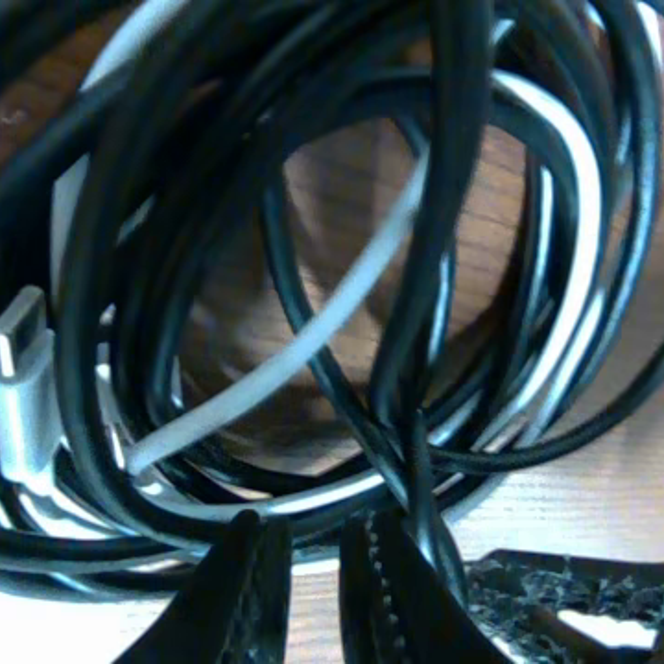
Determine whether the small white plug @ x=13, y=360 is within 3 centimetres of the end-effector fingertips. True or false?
False.

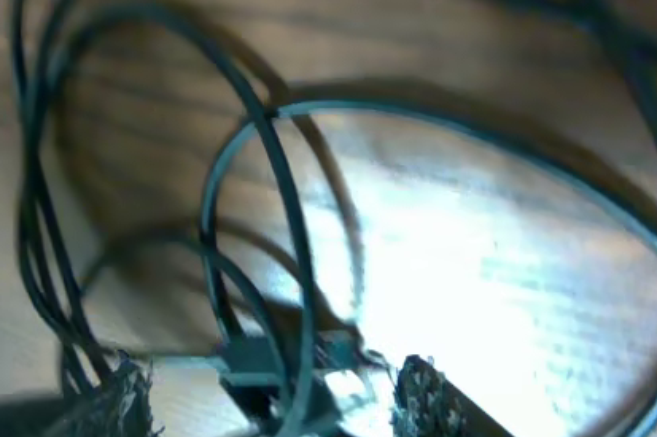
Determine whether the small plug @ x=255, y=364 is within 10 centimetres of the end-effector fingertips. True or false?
True.

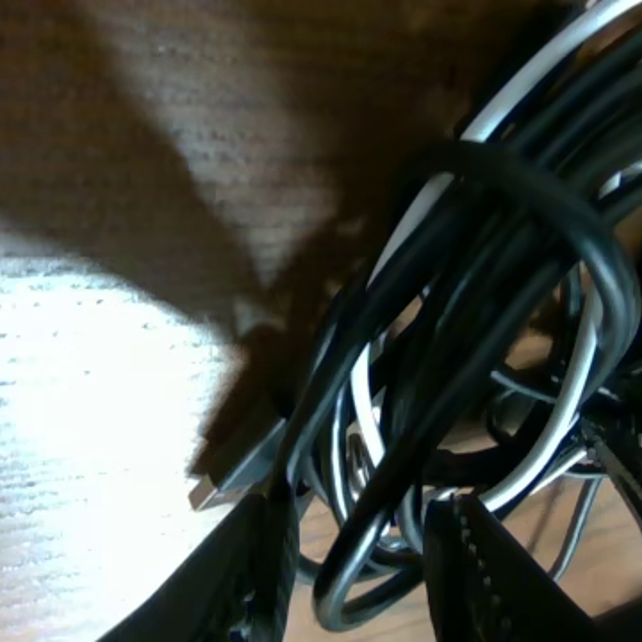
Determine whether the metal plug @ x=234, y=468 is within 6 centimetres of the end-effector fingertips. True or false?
True.

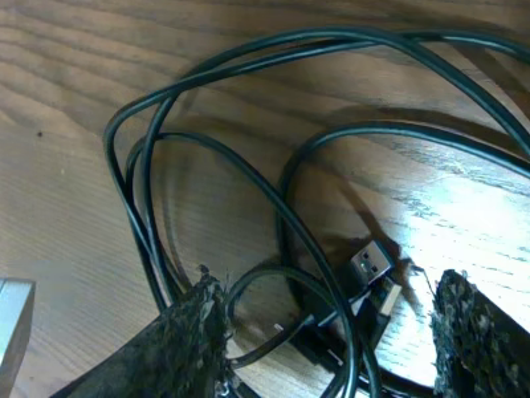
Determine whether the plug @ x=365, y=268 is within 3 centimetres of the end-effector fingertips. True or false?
False.

